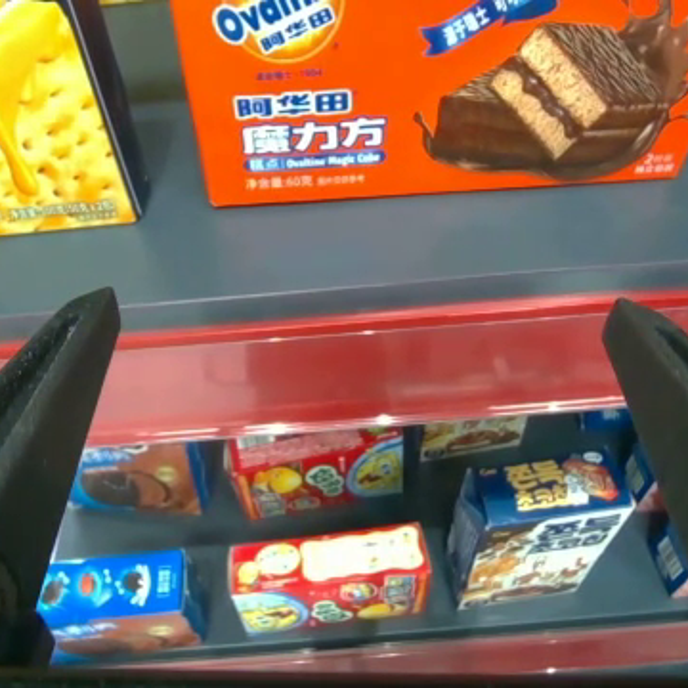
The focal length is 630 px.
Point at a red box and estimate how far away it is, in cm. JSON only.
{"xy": [343, 576], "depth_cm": 43.8}
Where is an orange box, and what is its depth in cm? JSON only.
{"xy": [364, 96], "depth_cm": 19.9}
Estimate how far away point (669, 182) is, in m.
0.23
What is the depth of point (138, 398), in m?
0.20
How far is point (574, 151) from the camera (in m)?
0.22
